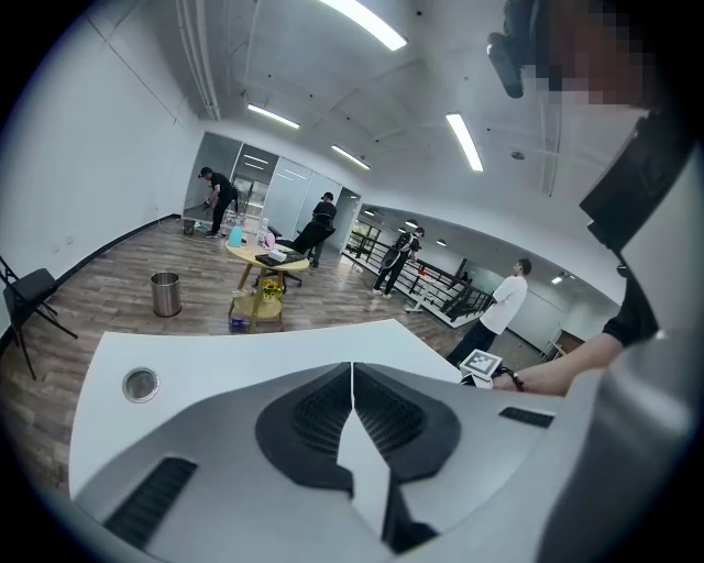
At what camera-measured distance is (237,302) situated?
3.618 ft

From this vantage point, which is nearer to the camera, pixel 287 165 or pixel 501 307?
pixel 501 307

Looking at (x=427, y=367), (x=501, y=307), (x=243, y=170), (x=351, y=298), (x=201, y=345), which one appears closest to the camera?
(x=201, y=345)

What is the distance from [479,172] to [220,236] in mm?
5828

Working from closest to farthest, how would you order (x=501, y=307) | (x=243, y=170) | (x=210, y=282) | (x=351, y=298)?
(x=501, y=307), (x=210, y=282), (x=351, y=298), (x=243, y=170)

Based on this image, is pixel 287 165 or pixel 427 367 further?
pixel 287 165

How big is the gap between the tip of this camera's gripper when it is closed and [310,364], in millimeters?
284

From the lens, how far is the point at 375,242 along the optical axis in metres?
5.035

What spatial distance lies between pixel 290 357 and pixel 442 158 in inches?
193.76

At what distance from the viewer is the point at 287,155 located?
3898 mm

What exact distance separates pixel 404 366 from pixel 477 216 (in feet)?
12.848

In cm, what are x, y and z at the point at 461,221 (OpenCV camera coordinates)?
(245.6, -130.9, 318.6)

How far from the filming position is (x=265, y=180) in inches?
157.27

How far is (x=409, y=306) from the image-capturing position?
3.495 meters

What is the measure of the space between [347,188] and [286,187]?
79.28 inches

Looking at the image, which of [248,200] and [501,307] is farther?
[248,200]

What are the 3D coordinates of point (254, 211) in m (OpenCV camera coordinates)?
(-2.793, -1.989, 4.210)

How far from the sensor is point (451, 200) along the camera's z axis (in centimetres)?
330.8

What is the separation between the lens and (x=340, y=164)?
4.717m

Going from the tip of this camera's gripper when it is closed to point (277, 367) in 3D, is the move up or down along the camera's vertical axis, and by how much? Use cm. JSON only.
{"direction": "down", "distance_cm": 12.5}

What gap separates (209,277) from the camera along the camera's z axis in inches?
64.63

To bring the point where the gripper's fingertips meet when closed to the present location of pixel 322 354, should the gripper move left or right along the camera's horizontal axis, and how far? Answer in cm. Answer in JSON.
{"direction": "left", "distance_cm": 7.7}

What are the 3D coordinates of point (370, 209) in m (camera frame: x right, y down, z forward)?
(0.651, -2.434, 5.412)

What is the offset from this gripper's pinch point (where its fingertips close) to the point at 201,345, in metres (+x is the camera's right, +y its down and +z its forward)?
(-0.303, 0.077, 0.139)

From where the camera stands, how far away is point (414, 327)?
8.472ft

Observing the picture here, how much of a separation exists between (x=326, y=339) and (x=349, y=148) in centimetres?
602.3

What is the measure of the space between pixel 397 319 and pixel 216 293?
2.544 m
